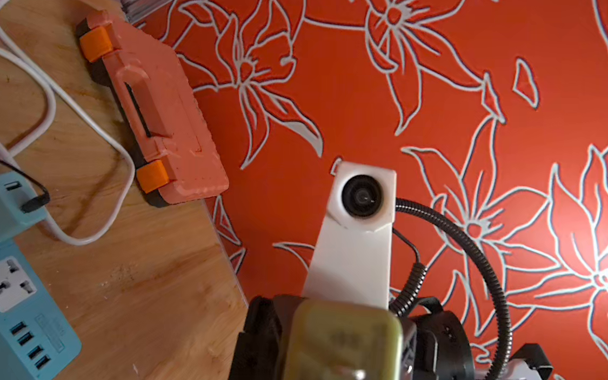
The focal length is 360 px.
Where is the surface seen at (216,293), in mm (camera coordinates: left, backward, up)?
(145, -614, -164)

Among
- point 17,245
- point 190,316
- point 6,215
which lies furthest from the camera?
point 190,316

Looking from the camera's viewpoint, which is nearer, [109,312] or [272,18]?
[109,312]

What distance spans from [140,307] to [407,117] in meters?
0.53

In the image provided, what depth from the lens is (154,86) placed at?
1.919ft

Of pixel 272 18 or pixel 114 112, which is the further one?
pixel 272 18

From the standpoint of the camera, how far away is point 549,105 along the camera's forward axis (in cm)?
61.9

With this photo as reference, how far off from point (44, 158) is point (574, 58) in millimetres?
785

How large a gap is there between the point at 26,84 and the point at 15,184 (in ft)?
0.68

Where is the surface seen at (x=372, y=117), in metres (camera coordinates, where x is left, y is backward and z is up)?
(-0.133, -0.698, 0.128)

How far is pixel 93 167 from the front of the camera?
0.48 m

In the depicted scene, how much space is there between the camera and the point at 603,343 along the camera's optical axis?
627 millimetres

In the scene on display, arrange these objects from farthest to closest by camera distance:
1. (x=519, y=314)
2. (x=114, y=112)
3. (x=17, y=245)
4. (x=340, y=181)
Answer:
(x=519, y=314)
(x=114, y=112)
(x=17, y=245)
(x=340, y=181)

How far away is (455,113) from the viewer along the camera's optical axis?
25.90 inches

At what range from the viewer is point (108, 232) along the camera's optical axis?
0.46 meters

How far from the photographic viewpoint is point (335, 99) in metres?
0.71

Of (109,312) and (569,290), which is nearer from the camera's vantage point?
(109,312)

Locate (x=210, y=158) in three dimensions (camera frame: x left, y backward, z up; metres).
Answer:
(0.165, -0.673, 0.052)

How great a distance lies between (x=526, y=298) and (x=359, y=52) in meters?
0.54

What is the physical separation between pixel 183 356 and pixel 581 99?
2.419ft

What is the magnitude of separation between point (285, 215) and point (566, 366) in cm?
60.7

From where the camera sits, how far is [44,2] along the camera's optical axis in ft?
1.73

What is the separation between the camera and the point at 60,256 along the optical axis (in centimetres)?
38.3
